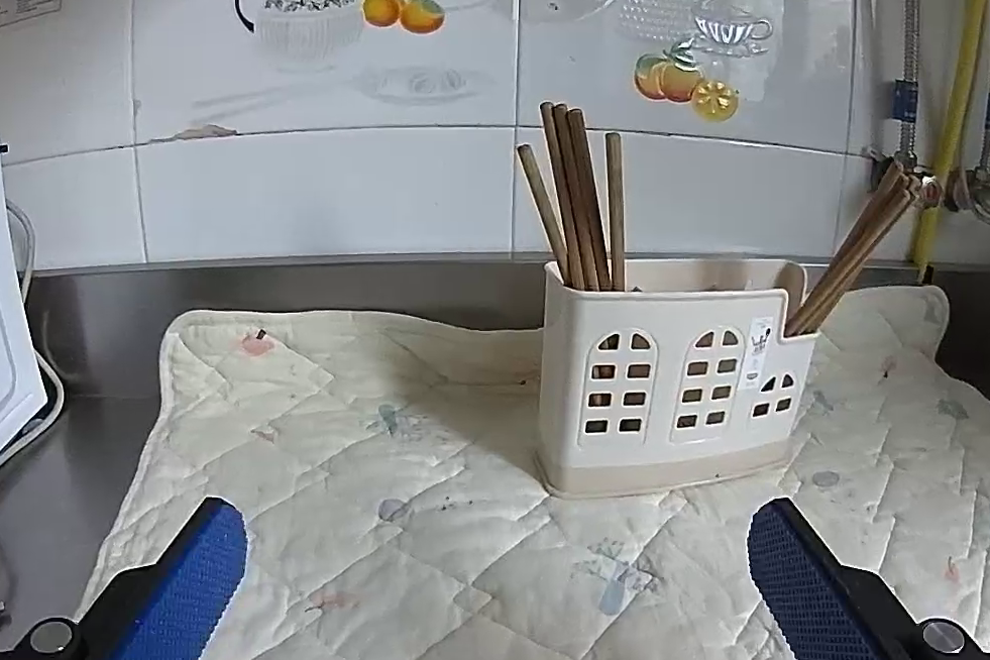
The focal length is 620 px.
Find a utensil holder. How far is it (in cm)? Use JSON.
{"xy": [672, 380], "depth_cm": 37.6}
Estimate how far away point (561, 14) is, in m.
0.462
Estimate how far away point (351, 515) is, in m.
0.370
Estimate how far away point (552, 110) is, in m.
0.305
